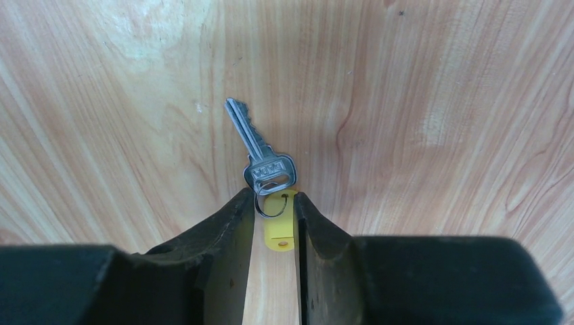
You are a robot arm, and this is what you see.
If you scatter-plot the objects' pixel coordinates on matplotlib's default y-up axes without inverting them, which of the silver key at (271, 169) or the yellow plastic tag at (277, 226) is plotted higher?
the yellow plastic tag

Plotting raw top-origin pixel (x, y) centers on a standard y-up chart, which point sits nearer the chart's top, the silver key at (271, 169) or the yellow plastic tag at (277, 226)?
the yellow plastic tag

